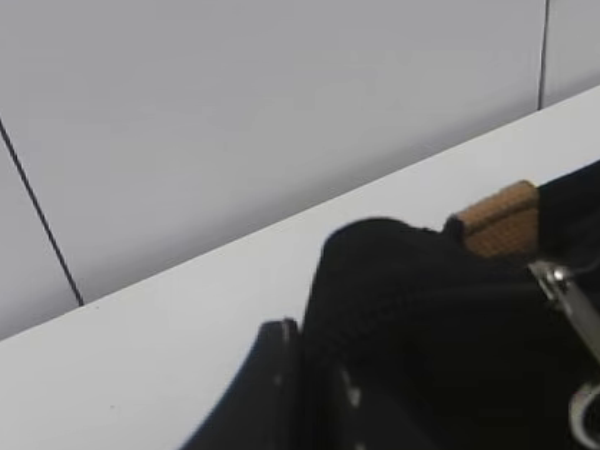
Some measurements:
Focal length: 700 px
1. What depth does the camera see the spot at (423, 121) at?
Approx. 53.3 cm.
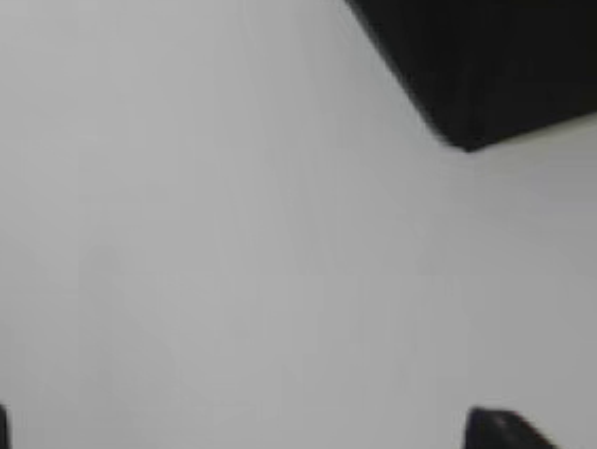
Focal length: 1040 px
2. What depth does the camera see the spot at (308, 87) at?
Approx. 50.8 cm.
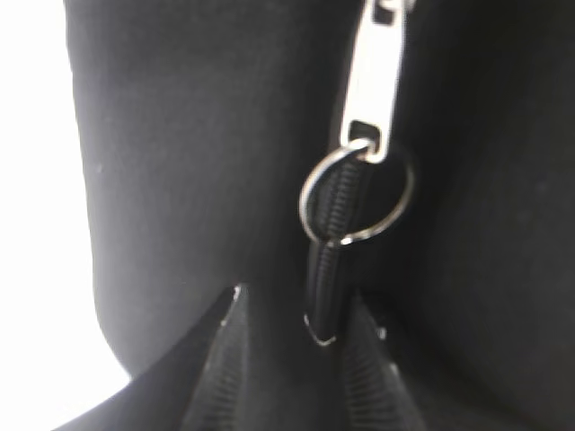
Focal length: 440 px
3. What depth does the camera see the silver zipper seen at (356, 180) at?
Approx. 9.6 cm.
